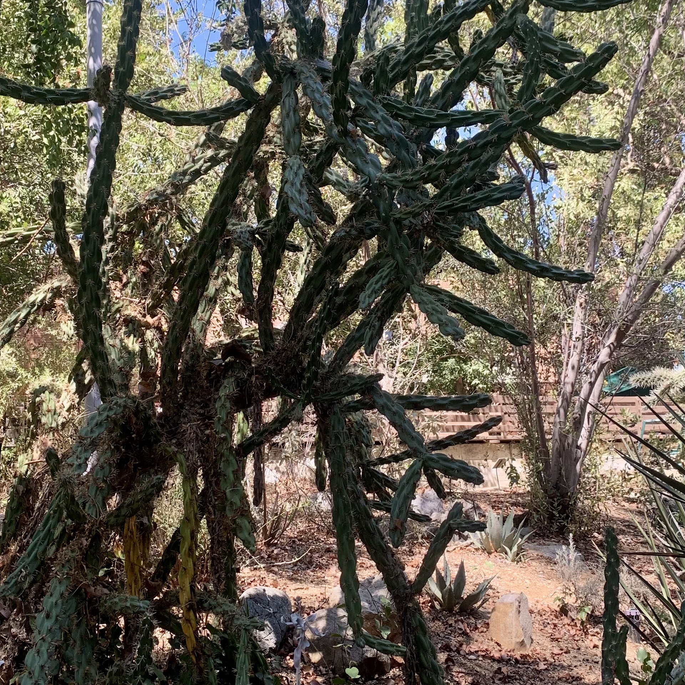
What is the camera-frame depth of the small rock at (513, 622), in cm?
472.7
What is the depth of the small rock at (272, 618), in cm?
398.6
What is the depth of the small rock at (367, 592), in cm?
473.4
